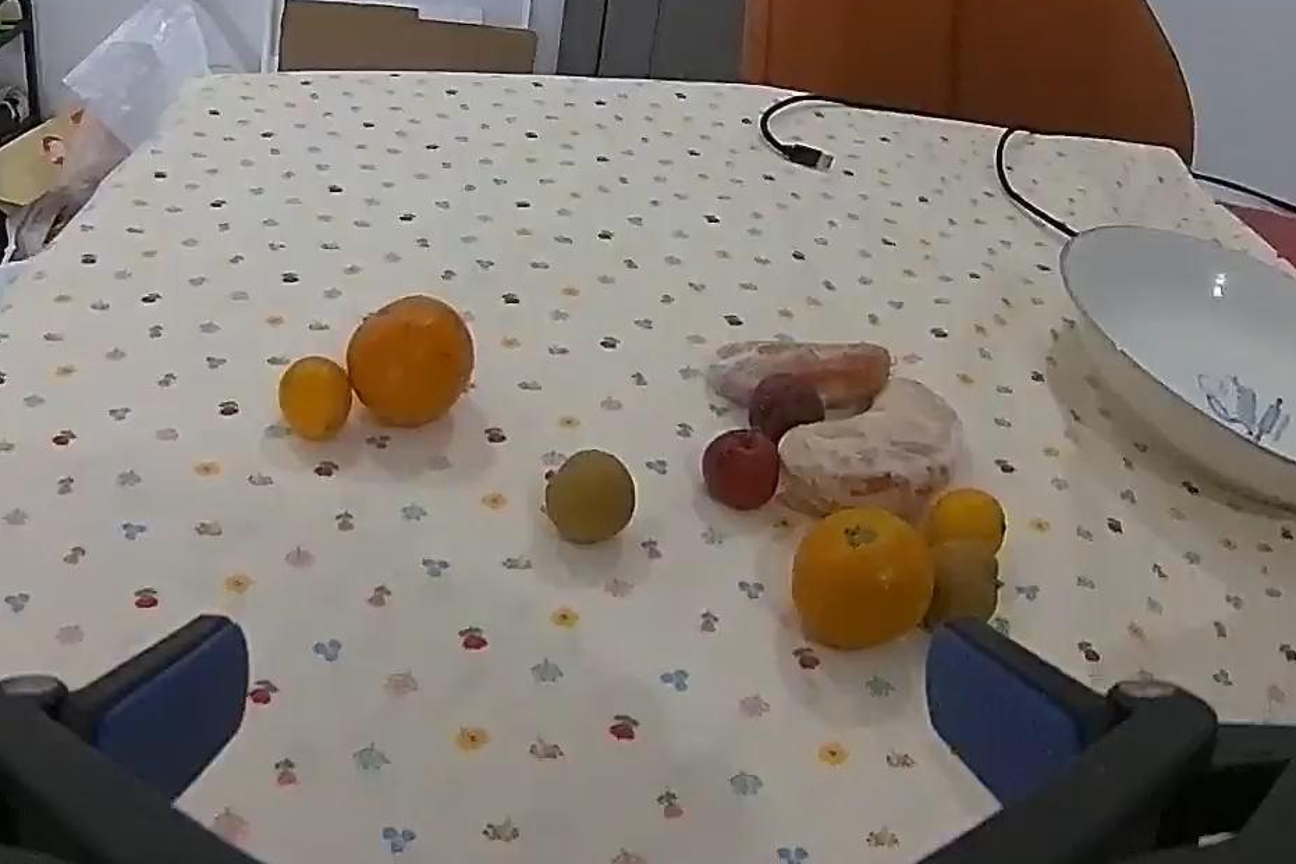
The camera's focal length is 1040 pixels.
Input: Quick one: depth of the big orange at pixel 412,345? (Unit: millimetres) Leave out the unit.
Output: 318
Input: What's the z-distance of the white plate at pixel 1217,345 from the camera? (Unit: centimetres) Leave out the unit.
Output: 44.7
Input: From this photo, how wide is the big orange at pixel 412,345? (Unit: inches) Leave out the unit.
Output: 1.6
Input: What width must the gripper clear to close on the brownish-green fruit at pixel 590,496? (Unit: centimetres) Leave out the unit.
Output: 2.7
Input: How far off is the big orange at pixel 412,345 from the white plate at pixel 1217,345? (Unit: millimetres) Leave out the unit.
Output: 385
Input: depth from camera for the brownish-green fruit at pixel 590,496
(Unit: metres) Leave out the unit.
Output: 0.291
